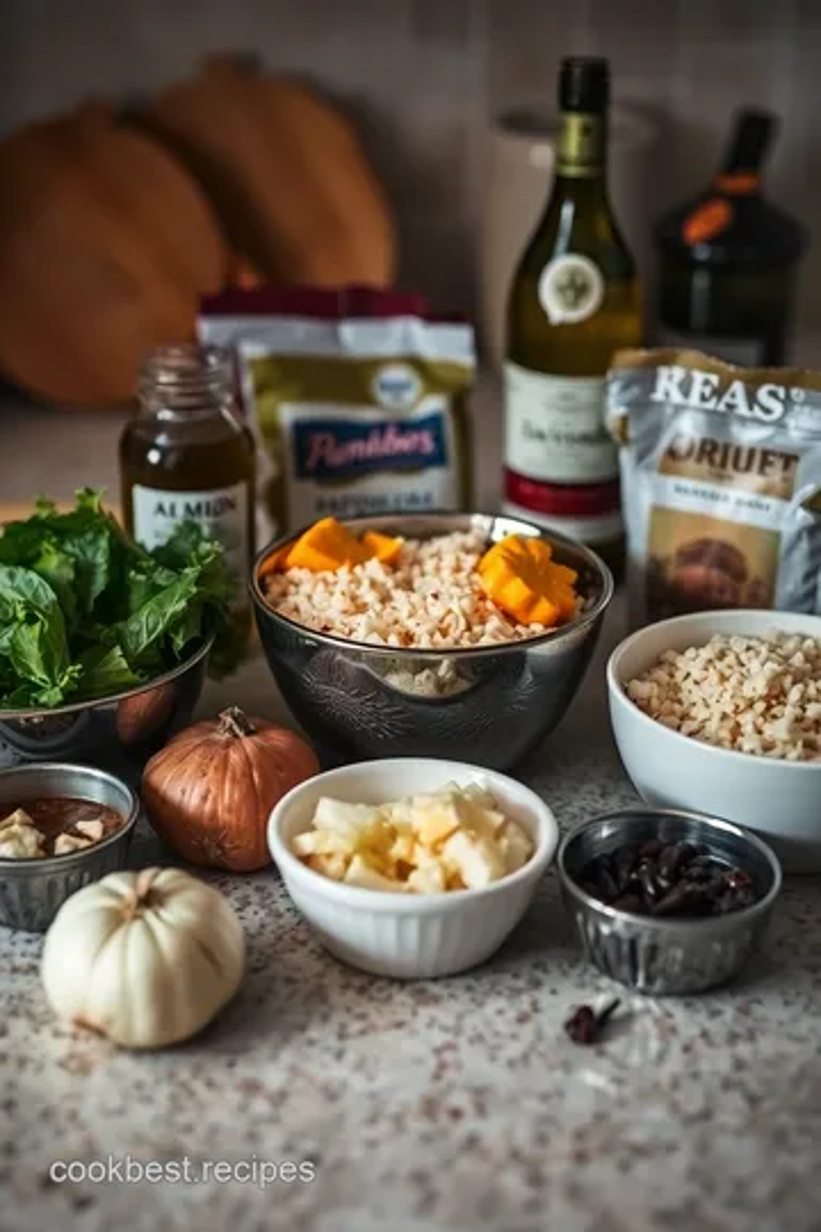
1. Could you tell me whether the bowl of cooked rice at pixel <429, 637> would fit into a gap 9 in wide? Answer yes or no.
yes
2. I need the length of the wine bottle at pixel <568, 336>. I need it in inches. No need to be exact. Use a full sentence.
A ruler laid along the wine bottle at pixel <568, 336> would read about 10 in.
3. How wide is the silver bowl at pixel <466, 678> from the gripper's point of view? I need it in inches. No need to be exact. Use a full sentence.
The estimated width of the silver bowl at pixel <466, 678> is 6 in.
4. Which one is closer to the lens, the wine bottle at pixel <568, 336> or the bowl of cooked rice at pixel <429, 637>, in this image? Use a full sentence.
Looking at the wine bottle at pixel <568, 336> and the bowl of cooked rice at pixel <429, 637>, the camera sits closer to the bowl of cooked rice.
5. Before I do anything, I need to know how wide the white bowl at pixel <409, 916> is. I need it in inches. No need to be exact. Use a full sentence.
The white bowl at pixel <409, 916> has a width of 4 in.
6. Tell me how wide the small bowl of chopped garlic at pixel <411, 861> is. I need it in inches. No need to be exact. Use a full sentence.
The small bowl of chopped garlic at pixel <411, 861> has a width of 5 in.
